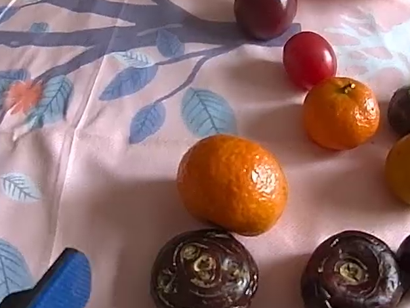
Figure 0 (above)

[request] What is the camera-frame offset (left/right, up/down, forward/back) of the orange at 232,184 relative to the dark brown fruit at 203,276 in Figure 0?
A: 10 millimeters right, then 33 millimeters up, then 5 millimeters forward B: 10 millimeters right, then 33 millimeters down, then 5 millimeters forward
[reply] A: 10 millimeters right, then 33 millimeters up, then 5 millimeters forward
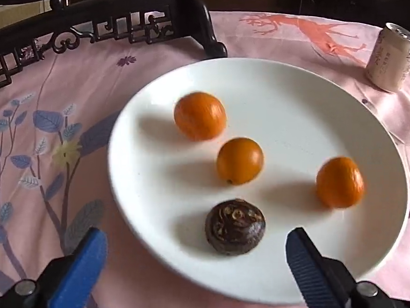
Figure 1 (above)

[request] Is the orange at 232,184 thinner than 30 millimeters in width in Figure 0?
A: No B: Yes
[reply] A: No
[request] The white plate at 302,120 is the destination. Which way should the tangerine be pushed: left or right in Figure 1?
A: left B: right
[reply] B: right
